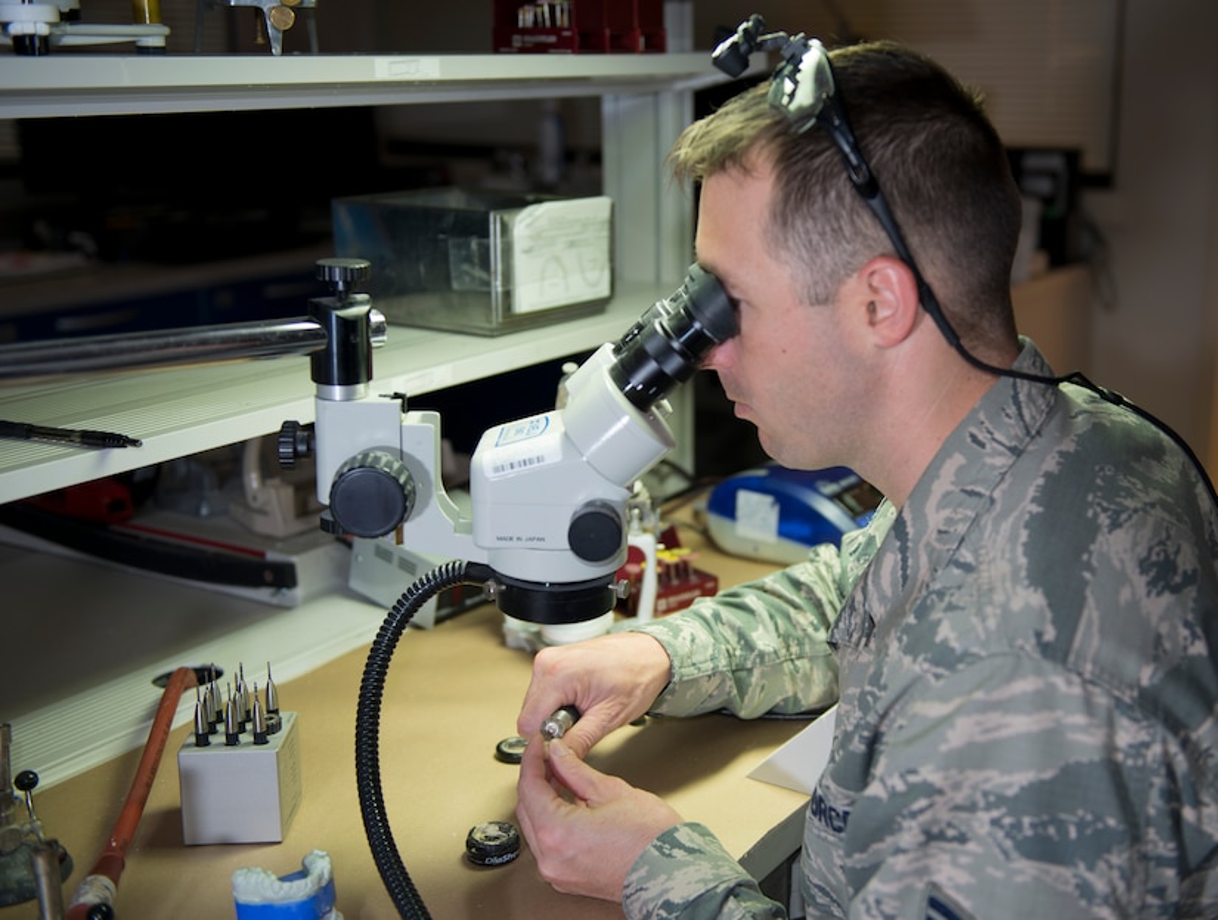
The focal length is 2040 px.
(1) Roughly how far is the white microscope body at pixel (x=520, y=460) from the safety glasses on head at pixel (x=828, y=114) in the actual scene?
[A] 0.2 meters
[B] 0.3 meters
[C] 0.5 meters
[D] 0.1 meters
Solution: [B]
(2) Tell me if the microscope eyepiece at pixel (x=672, y=338) is wider than 0.065 meters.
[A] Yes
[B] No
Solution: [B]
(3) Check the length of the microscope eyepiece at pixel (x=672, y=338). Round it.
Solution: 0.1 meters.
(4) What depth would a depth sensor at the camera report for the safety glasses on head?
[A] 1.2 meters
[B] 0.6 meters
Solution: [A]
